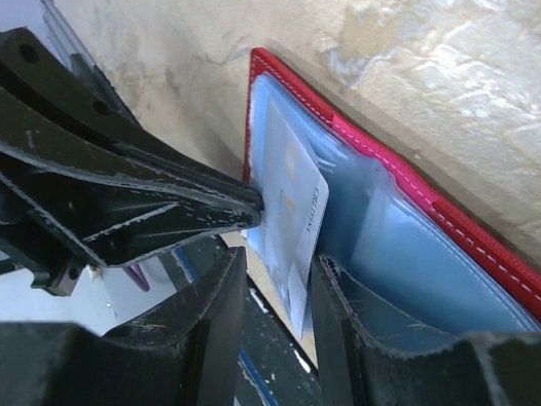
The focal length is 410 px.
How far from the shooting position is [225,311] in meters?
0.10

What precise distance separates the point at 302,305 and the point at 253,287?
0.07 metres

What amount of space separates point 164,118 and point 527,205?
0.820ft

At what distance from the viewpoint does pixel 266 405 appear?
0.25 m

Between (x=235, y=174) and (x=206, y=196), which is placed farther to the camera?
(x=235, y=174)

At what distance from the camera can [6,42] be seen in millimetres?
149

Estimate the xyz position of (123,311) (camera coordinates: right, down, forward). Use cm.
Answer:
(-24.3, 18.1, 67.2)

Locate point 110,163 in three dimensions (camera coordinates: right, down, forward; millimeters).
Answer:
(-63, -15, 160)

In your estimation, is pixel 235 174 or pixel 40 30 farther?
pixel 40 30

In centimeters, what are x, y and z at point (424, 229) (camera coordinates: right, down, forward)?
(4.3, 0.8, 11.2)

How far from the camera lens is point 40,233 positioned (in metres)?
0.18

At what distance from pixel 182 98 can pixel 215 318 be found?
197mm

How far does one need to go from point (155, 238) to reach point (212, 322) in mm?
124

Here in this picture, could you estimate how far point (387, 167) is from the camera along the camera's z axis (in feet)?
0.40

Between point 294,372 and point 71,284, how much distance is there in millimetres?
121

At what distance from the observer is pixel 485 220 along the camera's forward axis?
0.10m

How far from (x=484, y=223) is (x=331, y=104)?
0.214 ft

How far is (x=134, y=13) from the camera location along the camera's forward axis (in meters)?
0.29

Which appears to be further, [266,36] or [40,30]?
[40,30]

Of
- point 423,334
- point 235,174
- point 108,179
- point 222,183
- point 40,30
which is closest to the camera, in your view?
point 423,334

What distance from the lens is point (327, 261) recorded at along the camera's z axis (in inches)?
4.86

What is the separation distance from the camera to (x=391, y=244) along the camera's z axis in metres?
0.12

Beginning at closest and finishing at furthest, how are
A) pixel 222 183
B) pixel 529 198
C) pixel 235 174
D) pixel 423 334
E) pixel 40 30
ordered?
pixel 423 334 < pixel 529 198 < pixel 222 183 < pixel 235 174 < pixel 40 30
